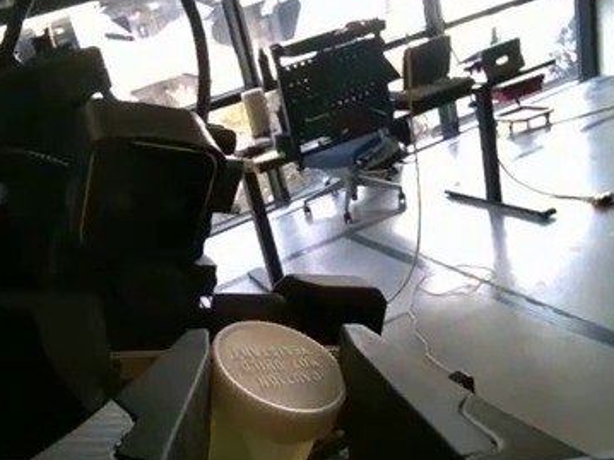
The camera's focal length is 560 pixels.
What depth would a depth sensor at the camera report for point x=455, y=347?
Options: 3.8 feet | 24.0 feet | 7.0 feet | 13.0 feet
7.0 feet

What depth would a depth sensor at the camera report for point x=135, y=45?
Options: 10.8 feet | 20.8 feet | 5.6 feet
10.8 feet

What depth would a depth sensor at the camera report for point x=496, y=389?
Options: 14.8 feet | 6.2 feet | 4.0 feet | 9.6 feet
6.2 feet

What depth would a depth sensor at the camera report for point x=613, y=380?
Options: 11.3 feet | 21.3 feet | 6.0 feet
6.0 feet

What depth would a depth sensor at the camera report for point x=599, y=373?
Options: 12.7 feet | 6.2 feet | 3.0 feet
6.2 feet

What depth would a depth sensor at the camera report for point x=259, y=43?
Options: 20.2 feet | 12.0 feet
12.0 feet

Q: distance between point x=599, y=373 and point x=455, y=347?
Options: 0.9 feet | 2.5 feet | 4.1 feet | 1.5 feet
1.5 feet

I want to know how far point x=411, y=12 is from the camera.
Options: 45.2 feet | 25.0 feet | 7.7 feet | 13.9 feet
13.9 feet

